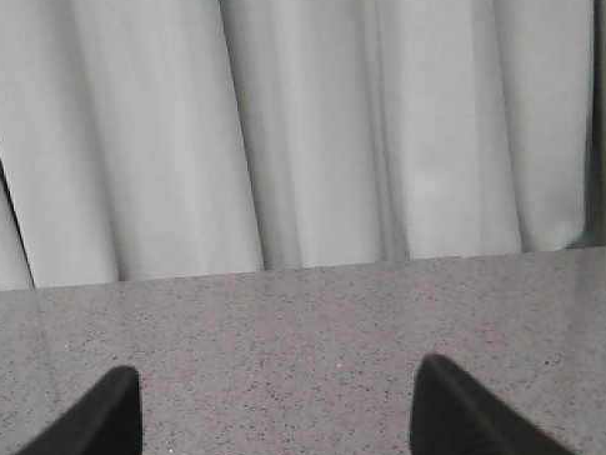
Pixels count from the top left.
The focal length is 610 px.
* **point (x=344, y=430) or point (x=307, y=221) farther away:** point (x=307, y=221)
* **point (x=98, y=163) camera distance:** 66.2 cm
* **distance from camera to point (x=254, y=144):** 66.9 cm
* **sensor-to-point (x=5, y=328) distance:** 60.4 cm
* **depth of point (x=260, y=149):** 67.0 cm
* **range point (x=168, y=20) to point (x=98, y=163):** 17.2 cm
* **point (x=307, y=221) to point (x=254, y=144) dist:** 10.4 cm
* **estimated depth of point (x=168, y=20):** 59.9 cm
